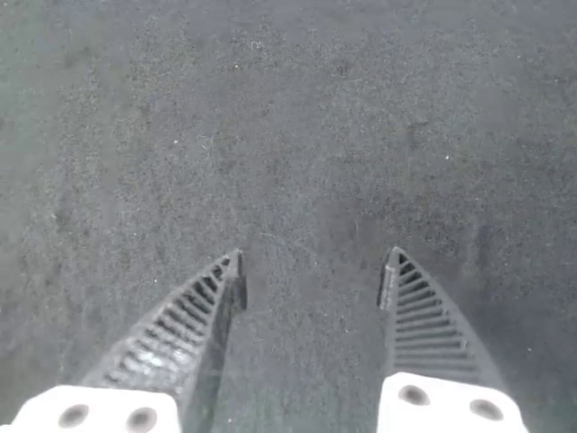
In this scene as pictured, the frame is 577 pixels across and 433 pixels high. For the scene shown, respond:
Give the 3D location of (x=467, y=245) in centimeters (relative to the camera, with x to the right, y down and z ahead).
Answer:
(7.2, 1.4, 16.1)

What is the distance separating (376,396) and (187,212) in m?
0.110

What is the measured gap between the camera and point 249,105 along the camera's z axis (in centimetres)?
19.3

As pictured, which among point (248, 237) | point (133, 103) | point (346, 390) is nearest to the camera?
point (346, 390)

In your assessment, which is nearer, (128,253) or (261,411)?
(261,411)

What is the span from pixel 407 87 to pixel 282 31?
6.6cm

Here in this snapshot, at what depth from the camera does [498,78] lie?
173 mm

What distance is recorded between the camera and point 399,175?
0.566 ft

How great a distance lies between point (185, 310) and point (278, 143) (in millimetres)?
103

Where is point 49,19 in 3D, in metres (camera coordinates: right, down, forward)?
(-0.131, -0.107, 0.230)

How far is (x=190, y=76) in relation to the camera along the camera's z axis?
0.666 ft

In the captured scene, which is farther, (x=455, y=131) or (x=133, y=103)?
(x=133, y=103)

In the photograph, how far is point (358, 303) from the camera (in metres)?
0.165

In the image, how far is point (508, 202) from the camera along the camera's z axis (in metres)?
0.162

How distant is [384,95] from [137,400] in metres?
0.154

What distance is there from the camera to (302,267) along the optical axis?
0.173 metres

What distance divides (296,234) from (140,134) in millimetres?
93

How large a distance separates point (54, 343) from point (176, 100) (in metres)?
0.127

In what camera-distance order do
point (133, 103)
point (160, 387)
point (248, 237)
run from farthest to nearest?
point (133, 103)
point (248, 237)
point (160, 387)

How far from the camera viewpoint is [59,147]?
21.0cm

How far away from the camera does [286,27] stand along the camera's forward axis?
19.8 centimetres

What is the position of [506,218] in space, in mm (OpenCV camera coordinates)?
(87, 3, 161)

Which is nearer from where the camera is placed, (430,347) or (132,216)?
(430,347)
